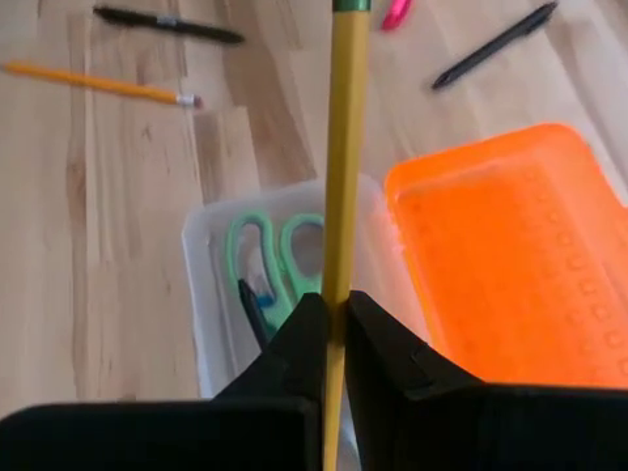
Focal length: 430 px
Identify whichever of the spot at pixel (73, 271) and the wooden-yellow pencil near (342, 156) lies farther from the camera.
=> spot at pixel (73, 271)
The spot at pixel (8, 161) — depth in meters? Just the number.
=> 0.32
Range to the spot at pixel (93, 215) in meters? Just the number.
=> 0.31
